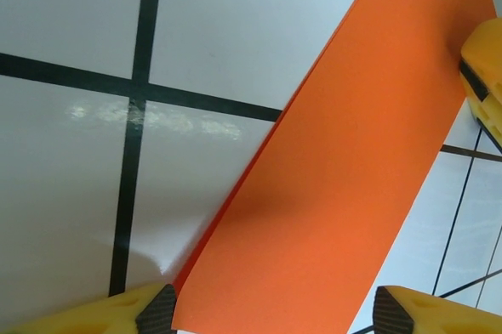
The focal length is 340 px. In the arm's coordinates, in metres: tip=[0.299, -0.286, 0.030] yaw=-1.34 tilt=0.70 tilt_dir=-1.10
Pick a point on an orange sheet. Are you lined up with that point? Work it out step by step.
Orange sheet: pixel (281, 278)
Where the gripper would land if lowered vertically: (233, 267)
Gap right in the picture ~ 0.020 m
Gap up in the picture ~ -0.012 m
Picture right, in the arm's axes = (cos(yaw), sin(yaw)) = (cos(-1.34), sin(-1.34)) = (0.229, -0.973)
Picture up, in the arm's axes = (-sin(yaw), cos(yaw)) = (0.973, 0.229)
Move = gap right * picture right + gap up * picture up = 0.020 * (0.229, -0.973) + (-0.012) * (0.973, 0.229) = (-0.007, -0.022) m
Goal = tip + move = (0.299, -0.286) + (-0.007, -0.022) = (0.292, -0.308) m
Length of the move = sqrt((-0.007)**2 + (-0.022)**2) = 0.023 m
Lined up (within 0.02 m)? 0.023 >= 0.02, so no
